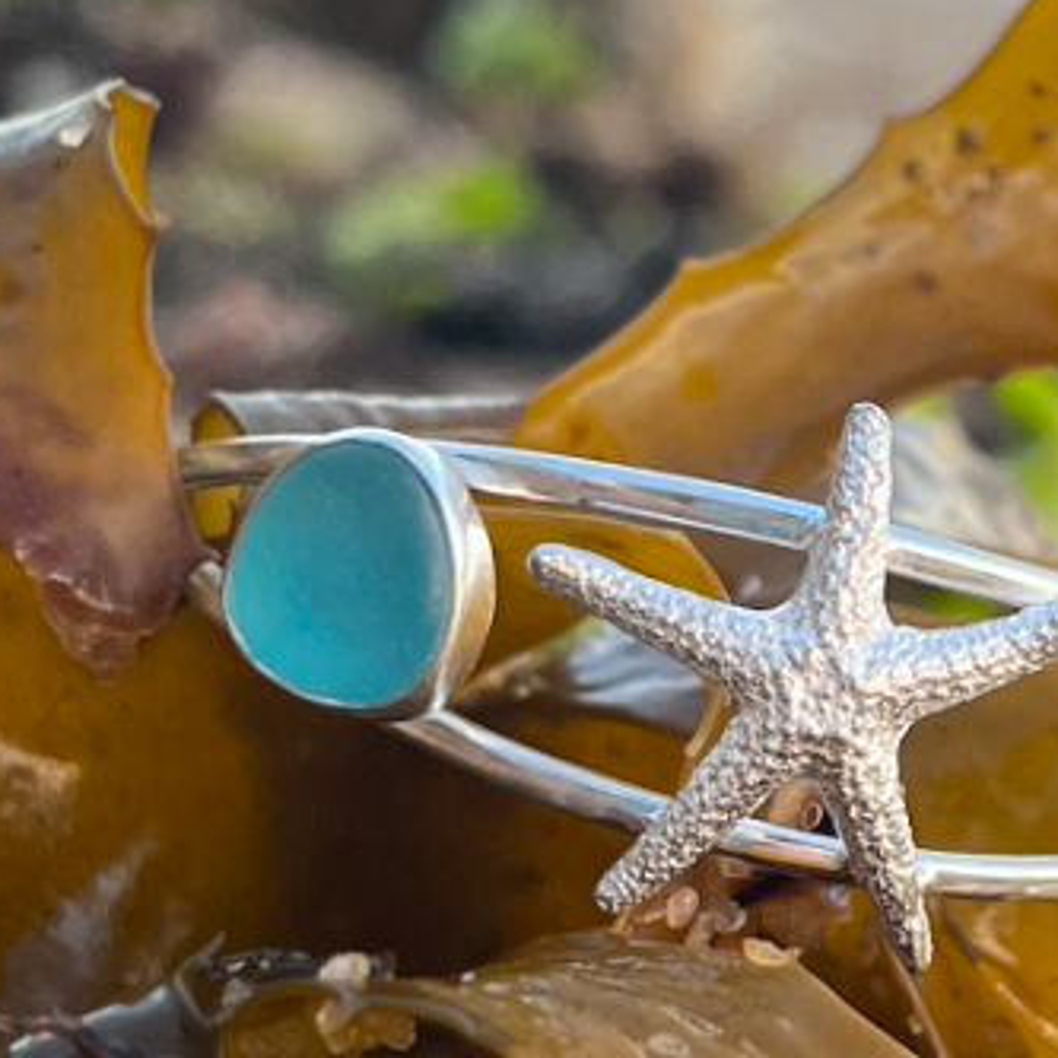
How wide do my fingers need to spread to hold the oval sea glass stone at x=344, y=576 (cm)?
approximately 0.8cm
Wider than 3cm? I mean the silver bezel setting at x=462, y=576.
no
